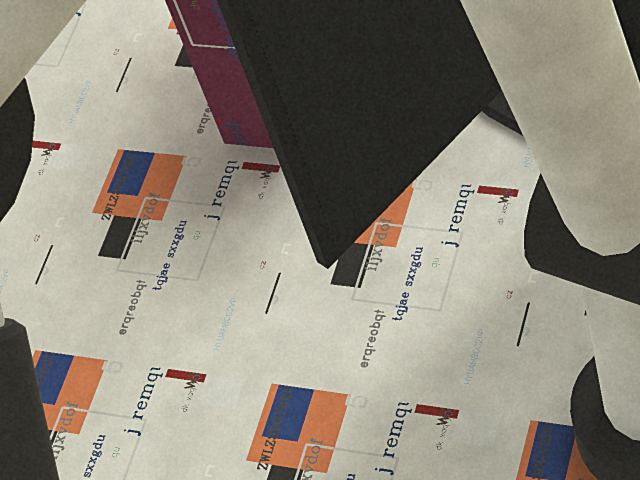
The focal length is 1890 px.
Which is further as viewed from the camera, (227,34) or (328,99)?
(227,34)

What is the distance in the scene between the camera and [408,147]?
3.290 feet

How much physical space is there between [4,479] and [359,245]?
1.892ft

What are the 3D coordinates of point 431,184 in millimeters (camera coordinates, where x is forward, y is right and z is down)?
(1162, 69, -34)

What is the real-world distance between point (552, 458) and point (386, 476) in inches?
3.64

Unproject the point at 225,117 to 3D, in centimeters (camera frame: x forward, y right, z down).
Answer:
(119.0, -6.0, -7.7)

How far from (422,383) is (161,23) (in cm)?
35.3

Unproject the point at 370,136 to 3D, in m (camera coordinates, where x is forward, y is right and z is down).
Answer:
(0.970, 0.026, -0.053)

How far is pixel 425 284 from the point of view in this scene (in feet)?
3.675

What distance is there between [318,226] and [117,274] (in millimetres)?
236

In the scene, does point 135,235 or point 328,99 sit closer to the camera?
point 328,99

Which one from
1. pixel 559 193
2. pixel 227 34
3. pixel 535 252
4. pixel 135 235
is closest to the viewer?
pixel 559 193

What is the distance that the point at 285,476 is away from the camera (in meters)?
1.066

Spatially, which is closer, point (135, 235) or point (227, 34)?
point (227, 34)

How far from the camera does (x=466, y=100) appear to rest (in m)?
1.024

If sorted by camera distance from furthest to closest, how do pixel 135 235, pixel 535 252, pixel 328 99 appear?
pixel 135 235 > pixel 328 99 > pixel 535 252

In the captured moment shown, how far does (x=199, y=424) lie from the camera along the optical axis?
109.8 cm

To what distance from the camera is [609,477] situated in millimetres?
1002

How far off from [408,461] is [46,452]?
0.472 meters

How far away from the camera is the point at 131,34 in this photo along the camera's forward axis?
50.80 inches

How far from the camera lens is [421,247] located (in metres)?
1.136

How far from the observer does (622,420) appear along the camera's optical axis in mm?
983

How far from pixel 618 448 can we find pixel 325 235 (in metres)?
0.190
